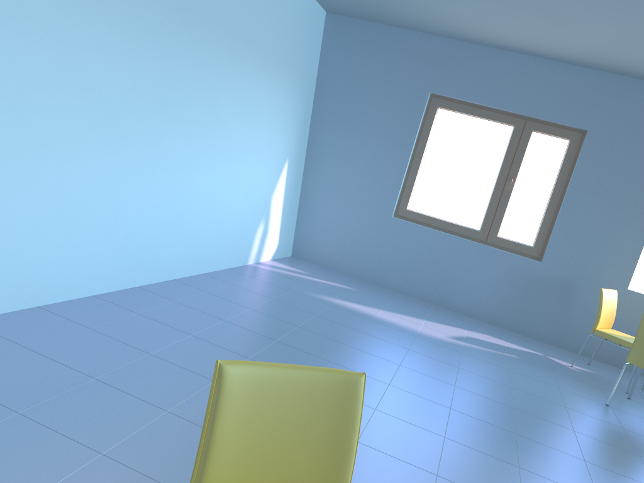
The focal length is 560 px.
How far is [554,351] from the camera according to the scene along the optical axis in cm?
503

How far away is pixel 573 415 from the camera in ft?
11.4

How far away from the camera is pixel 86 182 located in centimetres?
288

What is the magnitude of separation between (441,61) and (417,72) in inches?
9.5

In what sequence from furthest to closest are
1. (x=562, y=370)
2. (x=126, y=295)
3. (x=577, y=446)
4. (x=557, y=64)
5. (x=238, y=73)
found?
(x=557, y=64), (x=562, y=370), (x=238, y=73), (x=126, y=295), (x=577, y=446)

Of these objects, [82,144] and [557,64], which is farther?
[557,64]

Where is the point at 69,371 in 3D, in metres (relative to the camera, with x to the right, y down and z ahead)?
(-1.04, 0.54, 2.29)

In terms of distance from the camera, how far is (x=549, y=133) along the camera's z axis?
517 centimetres

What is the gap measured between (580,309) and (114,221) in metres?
4.14

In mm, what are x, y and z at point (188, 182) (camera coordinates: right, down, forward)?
(-892, -395, 3742)

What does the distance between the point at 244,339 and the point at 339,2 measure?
3.45 m

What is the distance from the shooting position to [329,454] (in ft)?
3.90

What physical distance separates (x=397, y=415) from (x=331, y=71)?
3.90m

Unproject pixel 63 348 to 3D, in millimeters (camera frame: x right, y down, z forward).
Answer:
(-1150, 474, 2478)

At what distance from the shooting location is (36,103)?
2.46 meters

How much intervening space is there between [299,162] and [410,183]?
3.73ft

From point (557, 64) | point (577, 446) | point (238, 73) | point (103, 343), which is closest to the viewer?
point (103, 343)

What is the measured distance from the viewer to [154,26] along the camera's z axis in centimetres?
306

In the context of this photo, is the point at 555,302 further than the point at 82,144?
Yes

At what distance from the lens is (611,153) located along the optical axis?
4.98 meters

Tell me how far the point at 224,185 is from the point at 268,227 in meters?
1.07

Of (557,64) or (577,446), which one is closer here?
(577,446)

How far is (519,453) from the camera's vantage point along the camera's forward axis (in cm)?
273
